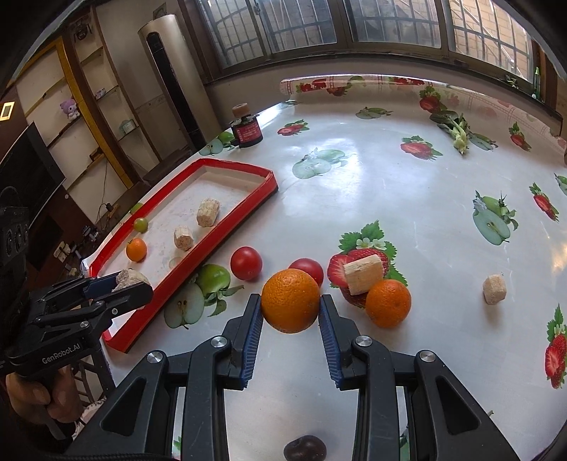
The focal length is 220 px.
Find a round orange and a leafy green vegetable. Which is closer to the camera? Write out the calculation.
Round orange: pixel (291, 300), depth ≈ 10.7 cm
Leafy green vegetable: pixel (457, 131), depth ≈ 28.1 cm
Comparison: 10.7 < 28.1
Answer: round orange
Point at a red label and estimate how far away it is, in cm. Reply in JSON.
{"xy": [247, 132], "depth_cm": 40.1}
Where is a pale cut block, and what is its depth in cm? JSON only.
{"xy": [364, 274], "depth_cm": 16.2}
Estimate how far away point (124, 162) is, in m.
1.477
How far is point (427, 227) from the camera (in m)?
0.201
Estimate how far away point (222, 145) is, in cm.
44.8
